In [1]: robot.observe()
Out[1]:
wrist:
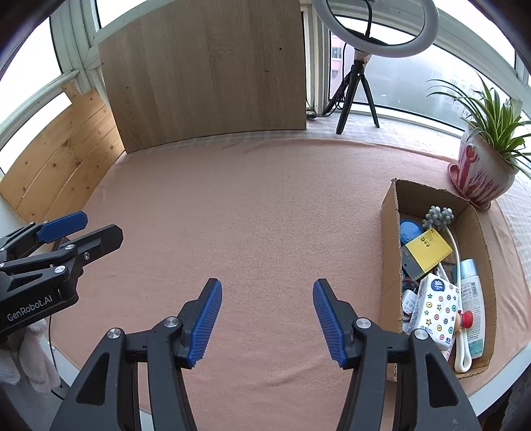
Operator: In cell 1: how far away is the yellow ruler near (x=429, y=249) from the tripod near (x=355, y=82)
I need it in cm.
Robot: 38.4
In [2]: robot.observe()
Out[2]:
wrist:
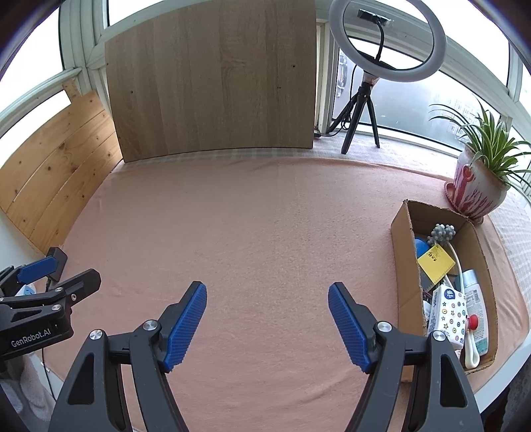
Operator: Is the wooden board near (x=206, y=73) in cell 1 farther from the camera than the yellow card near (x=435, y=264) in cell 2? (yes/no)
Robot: Yes
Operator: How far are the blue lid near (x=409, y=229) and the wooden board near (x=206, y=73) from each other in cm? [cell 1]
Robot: 51.2
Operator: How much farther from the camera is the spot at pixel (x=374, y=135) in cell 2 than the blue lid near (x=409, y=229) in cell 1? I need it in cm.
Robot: 22.6
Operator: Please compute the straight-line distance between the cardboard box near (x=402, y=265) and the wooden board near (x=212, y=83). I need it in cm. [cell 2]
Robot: 51.2
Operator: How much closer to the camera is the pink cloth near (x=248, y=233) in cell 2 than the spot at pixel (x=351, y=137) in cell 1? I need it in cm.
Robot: 10.8
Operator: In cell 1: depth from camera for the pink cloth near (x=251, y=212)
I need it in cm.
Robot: 31.6
